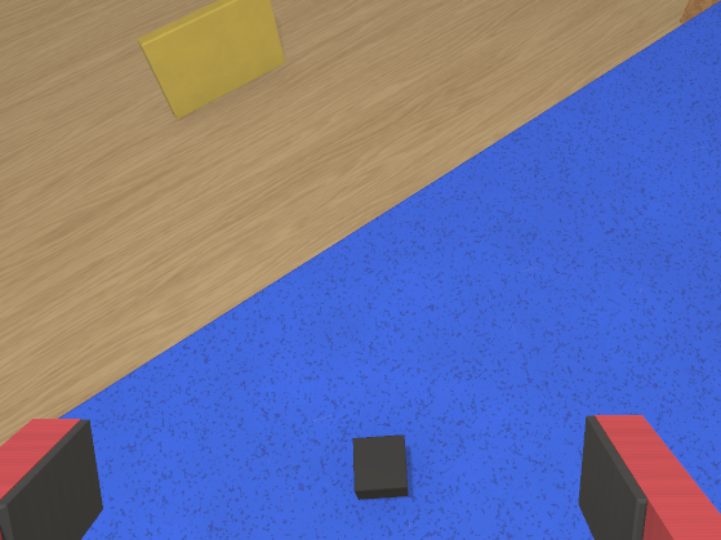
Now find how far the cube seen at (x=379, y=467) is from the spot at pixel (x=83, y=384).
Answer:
1.26 m
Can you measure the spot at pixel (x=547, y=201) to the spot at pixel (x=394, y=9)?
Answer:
1.67 m
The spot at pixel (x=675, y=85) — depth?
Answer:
0.54 m
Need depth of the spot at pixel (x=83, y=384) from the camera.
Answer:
1.46 m
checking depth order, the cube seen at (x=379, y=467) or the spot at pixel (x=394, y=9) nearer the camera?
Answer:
the cube seen at (x=379, y=467)
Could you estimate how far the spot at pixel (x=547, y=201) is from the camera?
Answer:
0.49 m
